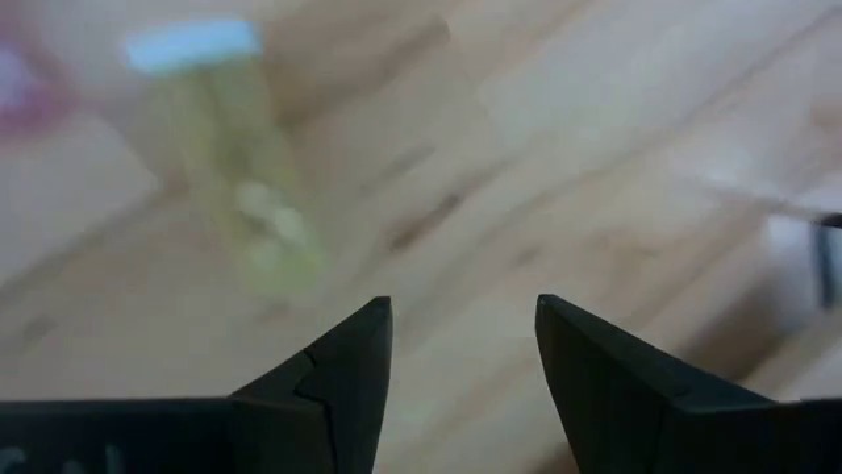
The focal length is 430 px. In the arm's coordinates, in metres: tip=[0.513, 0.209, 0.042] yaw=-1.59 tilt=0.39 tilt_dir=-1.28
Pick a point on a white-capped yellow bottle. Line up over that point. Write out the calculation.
White-capped yellow bottle: at (198, 54)
Where the gripper would land: (415, 273)
Gap right in the picture: about -0.058 m
Gap up in the picture: about 0.066 m
Picture right, in the arm's axes = (cos(yaw), sin(yaw)) = (cos(-1.59), sin(-1.59)) = (-0.019, -1.000)
Picture up, in the arm's axes = (-sin(yaw), cos(yaw)) = (1.000, -0.019)
Move = gap right * picture right + gap up * picture up = -0.058 * (-0.019, -1.000) + 0.066 * (1.000, -0.019) = (0.067, 0.057) m
New position = tip + move = (0.513, 0.209) + (0.067, 0.057) = (0.580, 0.266) m
Length of the move = sqrt(0.067^2 + 0.057^2) = 0.088 m
Lined up already (within 0.02 m)? 0.088 >= 0.02, so no
